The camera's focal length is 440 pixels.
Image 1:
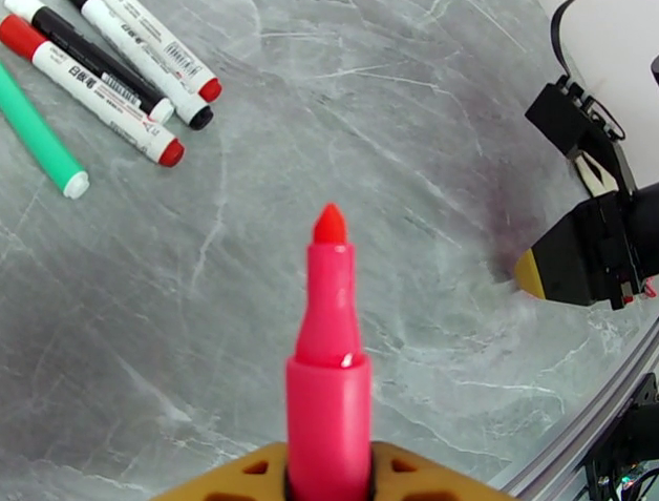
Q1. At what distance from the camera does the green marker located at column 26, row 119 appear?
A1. Around 168 millimetres

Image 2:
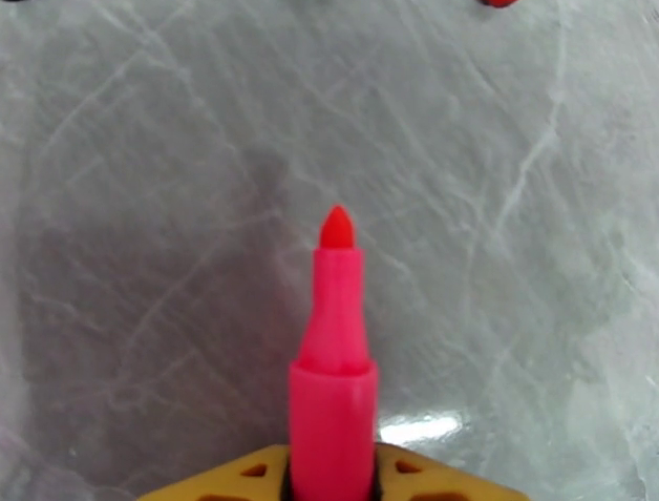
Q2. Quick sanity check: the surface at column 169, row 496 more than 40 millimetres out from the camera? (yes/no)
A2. Yes

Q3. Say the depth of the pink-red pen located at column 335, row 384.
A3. Around 67 millimetres

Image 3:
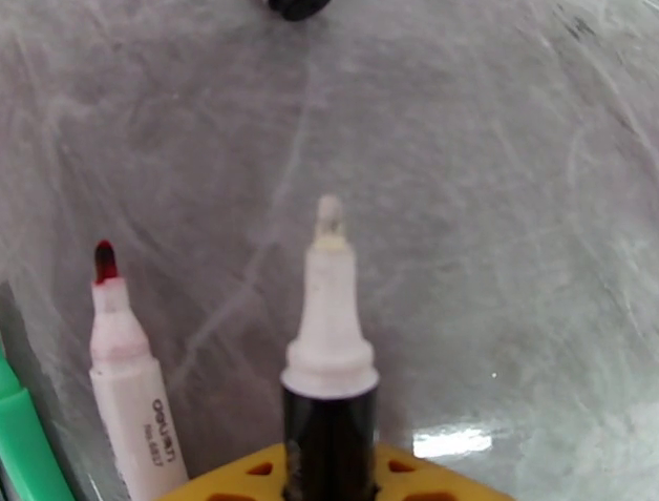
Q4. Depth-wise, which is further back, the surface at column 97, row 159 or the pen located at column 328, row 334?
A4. The surface at column 97, row 159

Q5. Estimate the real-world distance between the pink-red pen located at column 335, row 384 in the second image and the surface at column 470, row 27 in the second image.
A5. Around 96 millimetres

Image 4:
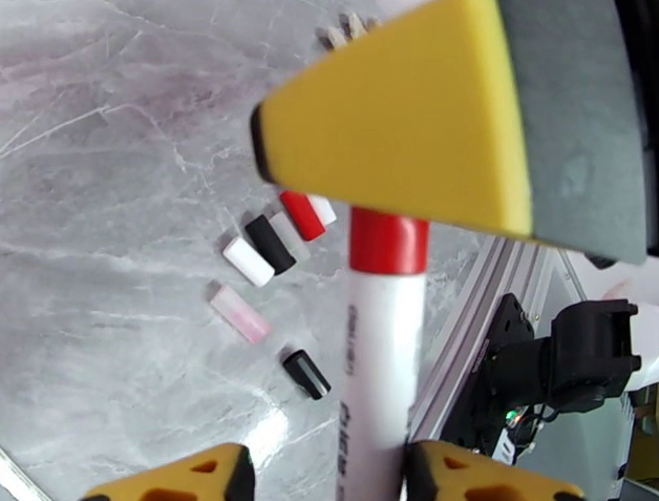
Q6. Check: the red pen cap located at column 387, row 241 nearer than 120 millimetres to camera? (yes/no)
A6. Yes

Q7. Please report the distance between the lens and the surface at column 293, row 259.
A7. Around 279 millimetres

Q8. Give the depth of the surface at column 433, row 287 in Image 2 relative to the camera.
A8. Around 101 millimetres

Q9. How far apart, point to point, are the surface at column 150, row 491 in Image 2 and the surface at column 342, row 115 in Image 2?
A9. Around 98 millimetres

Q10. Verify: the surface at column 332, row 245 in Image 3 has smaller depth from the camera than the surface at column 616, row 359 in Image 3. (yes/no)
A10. Yes

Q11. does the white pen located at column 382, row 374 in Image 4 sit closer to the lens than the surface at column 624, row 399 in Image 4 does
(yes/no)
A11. Yes

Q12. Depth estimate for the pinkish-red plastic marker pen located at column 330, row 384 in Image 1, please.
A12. Around 68 millimetres

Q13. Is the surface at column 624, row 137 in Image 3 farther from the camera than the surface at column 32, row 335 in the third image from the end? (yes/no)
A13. Yes

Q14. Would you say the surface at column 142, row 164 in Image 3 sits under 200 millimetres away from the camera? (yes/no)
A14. Yes

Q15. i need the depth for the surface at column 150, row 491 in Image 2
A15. Around 85 millimetres

